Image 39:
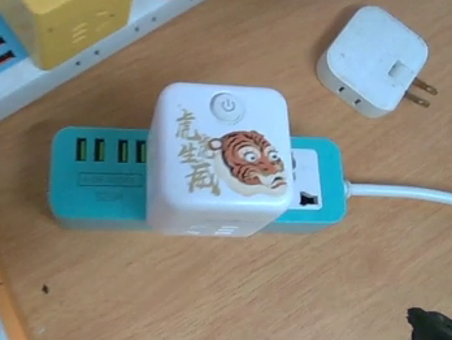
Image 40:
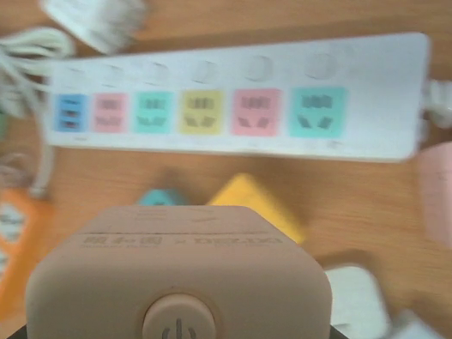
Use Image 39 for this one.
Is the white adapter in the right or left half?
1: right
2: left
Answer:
1
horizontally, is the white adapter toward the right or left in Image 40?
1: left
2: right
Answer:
1
